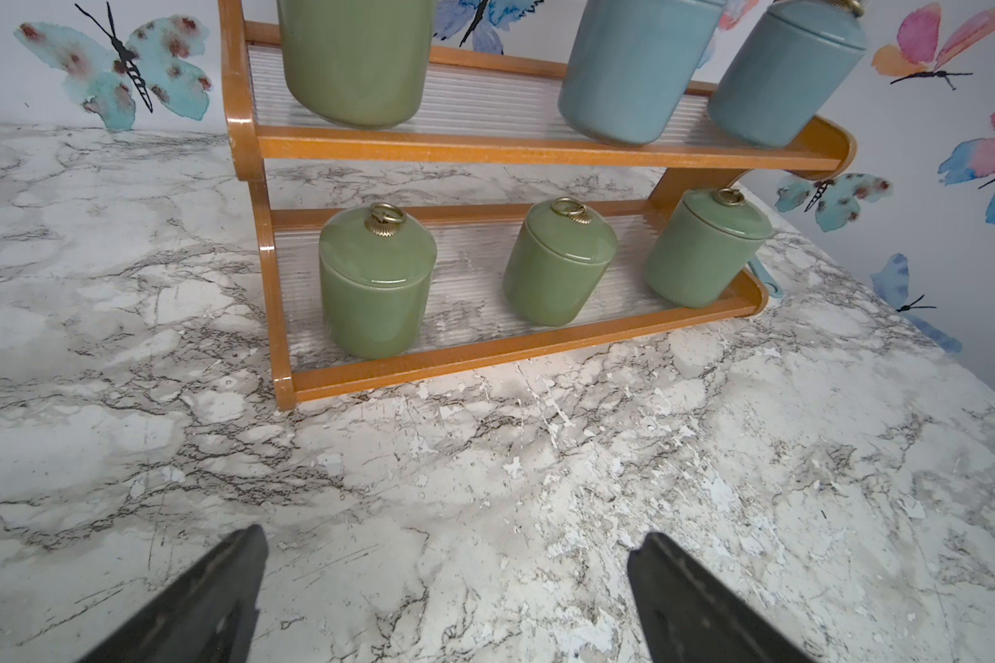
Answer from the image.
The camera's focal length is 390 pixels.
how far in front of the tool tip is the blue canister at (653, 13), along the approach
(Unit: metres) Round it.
0.19 metres
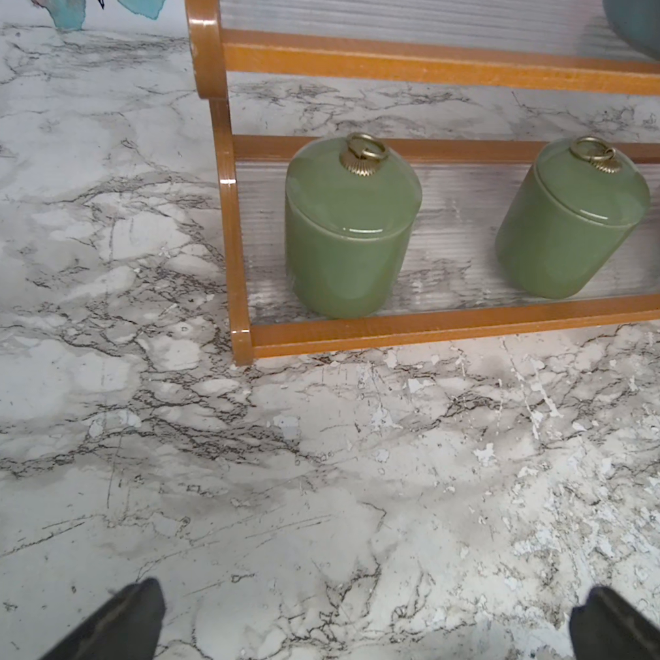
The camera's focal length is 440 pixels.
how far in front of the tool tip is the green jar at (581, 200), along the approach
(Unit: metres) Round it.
0.21 metres
